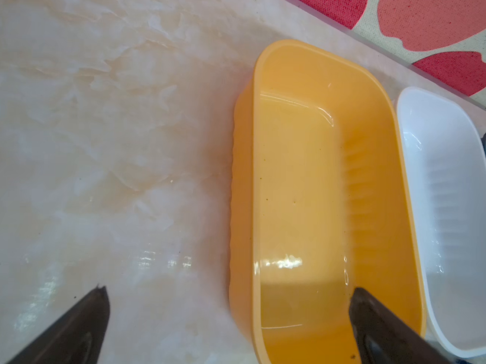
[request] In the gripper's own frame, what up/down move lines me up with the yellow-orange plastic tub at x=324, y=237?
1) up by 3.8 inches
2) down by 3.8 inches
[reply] 2
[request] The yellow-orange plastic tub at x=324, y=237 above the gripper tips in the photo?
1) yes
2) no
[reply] 1
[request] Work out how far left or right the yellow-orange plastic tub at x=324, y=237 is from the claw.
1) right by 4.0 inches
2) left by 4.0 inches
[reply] 1
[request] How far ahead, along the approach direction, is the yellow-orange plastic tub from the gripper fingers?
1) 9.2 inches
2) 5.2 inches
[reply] 2
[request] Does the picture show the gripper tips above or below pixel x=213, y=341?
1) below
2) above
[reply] 2
